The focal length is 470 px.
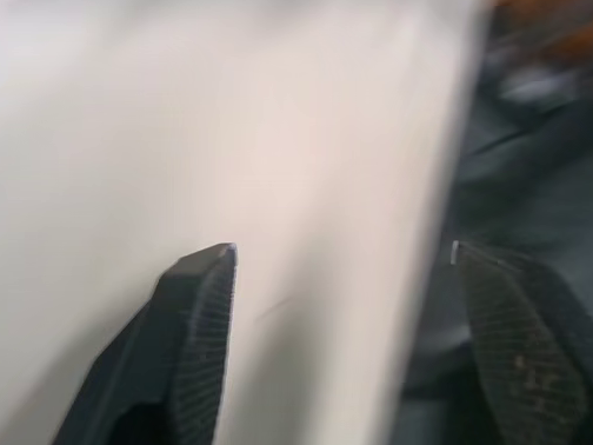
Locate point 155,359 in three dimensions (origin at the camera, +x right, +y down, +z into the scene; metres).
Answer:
(-0.019, 0.019, 0.064)

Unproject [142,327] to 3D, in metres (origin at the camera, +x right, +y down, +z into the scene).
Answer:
(-0.022, 0.015, 0.068)

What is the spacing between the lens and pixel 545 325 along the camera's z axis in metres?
0.064

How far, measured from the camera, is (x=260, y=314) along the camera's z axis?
0.116 m

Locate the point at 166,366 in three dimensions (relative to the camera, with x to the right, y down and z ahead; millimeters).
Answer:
(-17, 19, 63)

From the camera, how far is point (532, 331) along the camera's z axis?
6.7cm

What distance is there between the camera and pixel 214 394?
0.078 meters

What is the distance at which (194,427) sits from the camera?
69 millimetres

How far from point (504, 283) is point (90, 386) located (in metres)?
0.065

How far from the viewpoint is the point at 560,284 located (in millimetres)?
74

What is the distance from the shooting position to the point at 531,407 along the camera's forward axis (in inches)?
2.63

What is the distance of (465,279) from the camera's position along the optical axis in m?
0.096

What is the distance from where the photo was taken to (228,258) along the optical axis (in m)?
0.093
